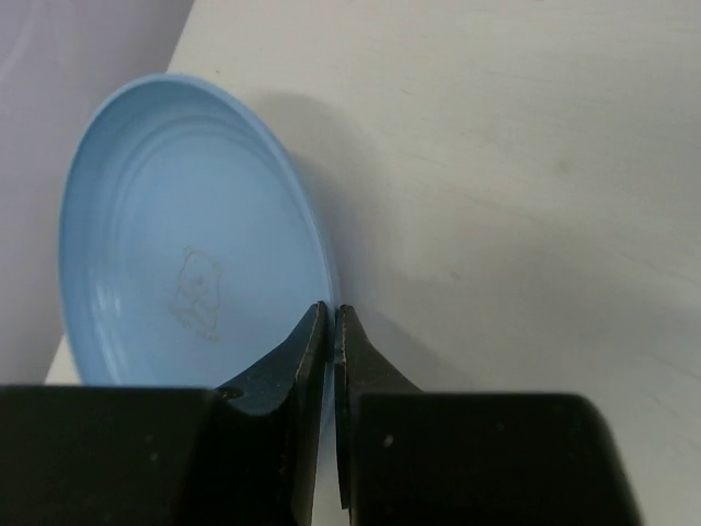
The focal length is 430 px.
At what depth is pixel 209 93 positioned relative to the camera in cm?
18.1

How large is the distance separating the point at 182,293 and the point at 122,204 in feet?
0.211

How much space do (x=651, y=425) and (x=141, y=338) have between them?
23.0cm

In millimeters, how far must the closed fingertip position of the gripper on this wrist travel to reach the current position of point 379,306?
30

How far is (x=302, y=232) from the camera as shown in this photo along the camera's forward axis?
0.177 meters

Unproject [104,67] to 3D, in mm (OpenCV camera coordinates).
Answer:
(-199, -163, 342)

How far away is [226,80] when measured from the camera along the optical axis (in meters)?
0.280

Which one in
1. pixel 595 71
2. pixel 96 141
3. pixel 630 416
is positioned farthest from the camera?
pixel 96 141

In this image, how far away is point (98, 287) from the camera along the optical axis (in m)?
0.249

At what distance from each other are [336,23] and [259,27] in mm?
72

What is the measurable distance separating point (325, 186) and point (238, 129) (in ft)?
0.153

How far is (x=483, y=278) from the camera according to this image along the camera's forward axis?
0.148 meters

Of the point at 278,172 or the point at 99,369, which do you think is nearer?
the point at 278,172

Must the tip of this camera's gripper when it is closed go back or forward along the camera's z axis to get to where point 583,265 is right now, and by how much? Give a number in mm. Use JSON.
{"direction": "back", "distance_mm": 20}

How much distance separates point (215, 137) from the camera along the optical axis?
0.195 metres

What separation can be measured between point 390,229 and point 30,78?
1.038ft

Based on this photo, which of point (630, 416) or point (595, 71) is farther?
point (595, 71)

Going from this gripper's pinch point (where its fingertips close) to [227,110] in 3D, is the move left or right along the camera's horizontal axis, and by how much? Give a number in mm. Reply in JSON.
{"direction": "left", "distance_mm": 48}

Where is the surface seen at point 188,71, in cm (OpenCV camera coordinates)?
(-12.0, -14.7, 31.6)

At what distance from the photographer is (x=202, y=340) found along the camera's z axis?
21.1 cm

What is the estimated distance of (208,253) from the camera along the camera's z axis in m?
0.208

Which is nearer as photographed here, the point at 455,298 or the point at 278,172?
the point at 455,298

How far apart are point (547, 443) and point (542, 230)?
4.71 inches

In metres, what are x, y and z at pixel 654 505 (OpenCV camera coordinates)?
(0.078, 0.061, 0.109)

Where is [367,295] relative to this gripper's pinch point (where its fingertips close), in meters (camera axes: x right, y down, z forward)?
(0.013, -0.006, 0.028)

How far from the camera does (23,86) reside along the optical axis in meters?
0.315

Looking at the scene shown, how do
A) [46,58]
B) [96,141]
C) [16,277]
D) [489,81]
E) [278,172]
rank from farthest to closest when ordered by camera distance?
[16,277] → [46,58] → [96,141] → [278,172] → [489,81]
